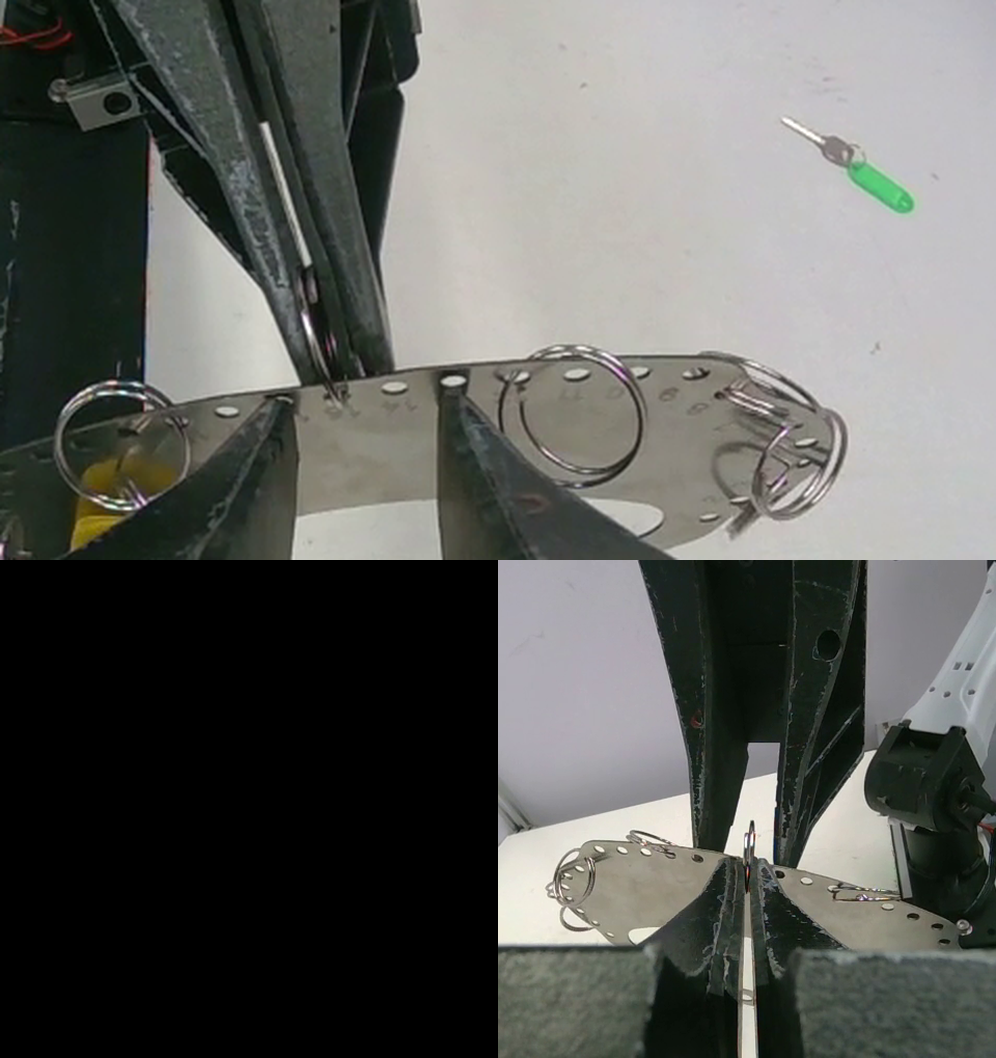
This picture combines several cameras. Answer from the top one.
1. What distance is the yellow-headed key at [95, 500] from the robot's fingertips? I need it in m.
About 0.049m straight-line.
